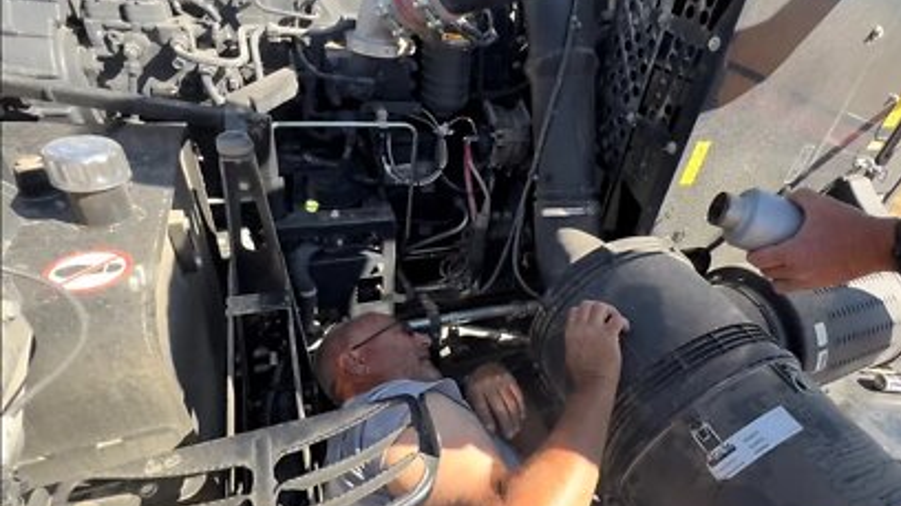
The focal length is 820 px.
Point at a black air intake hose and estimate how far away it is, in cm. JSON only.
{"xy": [564, 120], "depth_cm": 159.2}
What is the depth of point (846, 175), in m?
1.79
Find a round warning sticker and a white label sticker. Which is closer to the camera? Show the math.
Round warning sticker: pixel (89, 270), depth ~ 88.9 cm
White label sticker: pixel (751, 443), depth ~ 110.9 cm
Comparison: 88.9 < 110.9
Answer: round warning sticker
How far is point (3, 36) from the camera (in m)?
1.06
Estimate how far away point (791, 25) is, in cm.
133.9
